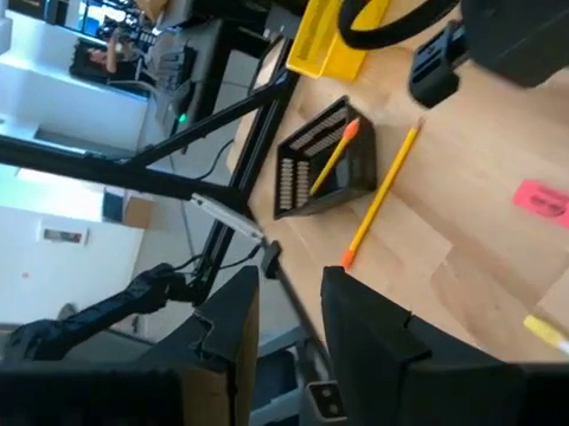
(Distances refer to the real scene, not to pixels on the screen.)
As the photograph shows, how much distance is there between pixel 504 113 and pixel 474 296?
0.500ft

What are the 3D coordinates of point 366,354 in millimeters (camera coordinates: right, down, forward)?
(16, 28, 76)

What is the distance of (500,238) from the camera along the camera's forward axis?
312mm

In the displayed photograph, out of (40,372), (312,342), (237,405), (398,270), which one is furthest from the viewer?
(312,342)

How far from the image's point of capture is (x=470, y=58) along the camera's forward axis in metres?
0.178

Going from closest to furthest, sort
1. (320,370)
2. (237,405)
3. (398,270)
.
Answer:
(237,405), (398,270), (320,370)

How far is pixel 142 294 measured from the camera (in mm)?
776

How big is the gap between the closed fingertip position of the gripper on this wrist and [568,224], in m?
0.245

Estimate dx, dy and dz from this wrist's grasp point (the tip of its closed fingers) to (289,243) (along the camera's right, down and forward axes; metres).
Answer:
(0.004, 0.026, 0.474)

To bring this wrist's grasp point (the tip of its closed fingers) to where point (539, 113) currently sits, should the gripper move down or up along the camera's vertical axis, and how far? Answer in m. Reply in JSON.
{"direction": "up", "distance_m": 0.095}

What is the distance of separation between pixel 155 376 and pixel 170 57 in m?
1.337

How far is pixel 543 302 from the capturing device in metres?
0.277

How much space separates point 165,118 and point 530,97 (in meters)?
1.105

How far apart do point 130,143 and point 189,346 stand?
583.7 cm

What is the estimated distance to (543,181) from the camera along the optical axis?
0.293 meters

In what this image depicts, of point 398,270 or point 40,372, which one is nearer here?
point 40,372

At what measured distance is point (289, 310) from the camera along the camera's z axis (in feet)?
1.804

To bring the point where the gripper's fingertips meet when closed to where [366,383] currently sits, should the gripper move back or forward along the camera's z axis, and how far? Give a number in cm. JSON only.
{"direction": "back", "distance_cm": 3.4}

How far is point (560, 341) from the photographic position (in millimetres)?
259

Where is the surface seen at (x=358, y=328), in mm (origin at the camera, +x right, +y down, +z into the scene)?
(15, 23, 79)

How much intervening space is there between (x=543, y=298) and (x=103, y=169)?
593mm

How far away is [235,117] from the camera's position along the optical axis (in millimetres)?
644

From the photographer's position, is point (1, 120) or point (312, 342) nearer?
point (312, 342)

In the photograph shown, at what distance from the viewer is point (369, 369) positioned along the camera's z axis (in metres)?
0.075

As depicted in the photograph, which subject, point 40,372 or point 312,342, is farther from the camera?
point 312,342

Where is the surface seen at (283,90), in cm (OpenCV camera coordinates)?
(-0.2, -20.8, 65.7)

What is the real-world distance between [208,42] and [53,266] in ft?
17.114
